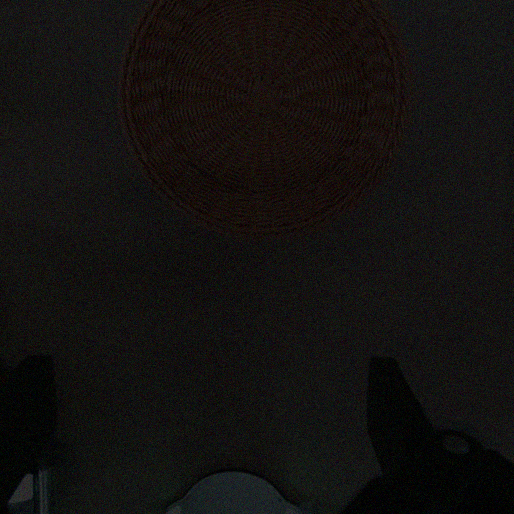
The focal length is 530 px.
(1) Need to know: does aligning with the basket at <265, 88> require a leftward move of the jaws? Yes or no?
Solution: No
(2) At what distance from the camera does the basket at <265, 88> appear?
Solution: 568 millimetres
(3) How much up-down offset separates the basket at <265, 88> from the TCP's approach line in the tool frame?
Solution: Up: 95 millimetres
